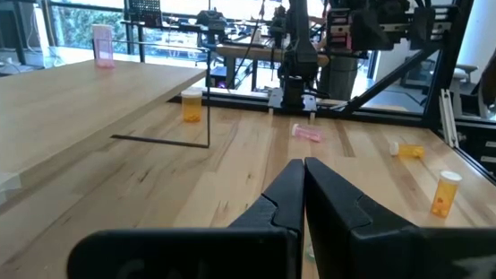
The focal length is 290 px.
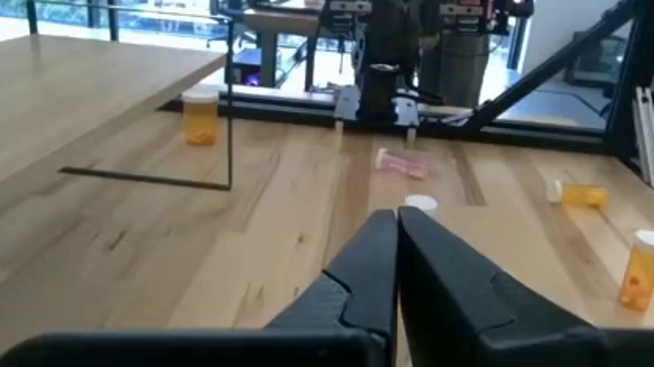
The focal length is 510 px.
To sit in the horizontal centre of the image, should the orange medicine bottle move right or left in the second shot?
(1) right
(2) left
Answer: (2) left
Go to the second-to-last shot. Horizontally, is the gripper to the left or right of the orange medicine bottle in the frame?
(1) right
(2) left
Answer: (2) left
